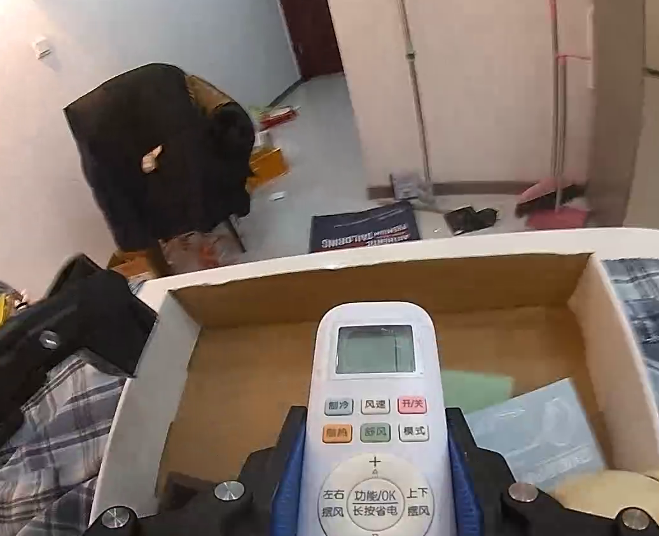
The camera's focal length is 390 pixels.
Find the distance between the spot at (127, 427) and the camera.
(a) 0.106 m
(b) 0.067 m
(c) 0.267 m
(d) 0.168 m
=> d
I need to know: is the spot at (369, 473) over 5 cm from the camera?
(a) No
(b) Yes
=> b
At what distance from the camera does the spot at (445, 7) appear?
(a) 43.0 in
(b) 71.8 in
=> a
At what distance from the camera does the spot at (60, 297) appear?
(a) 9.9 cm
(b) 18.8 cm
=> a
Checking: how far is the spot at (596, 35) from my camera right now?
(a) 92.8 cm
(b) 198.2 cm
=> a
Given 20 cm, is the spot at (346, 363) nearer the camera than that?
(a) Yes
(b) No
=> a
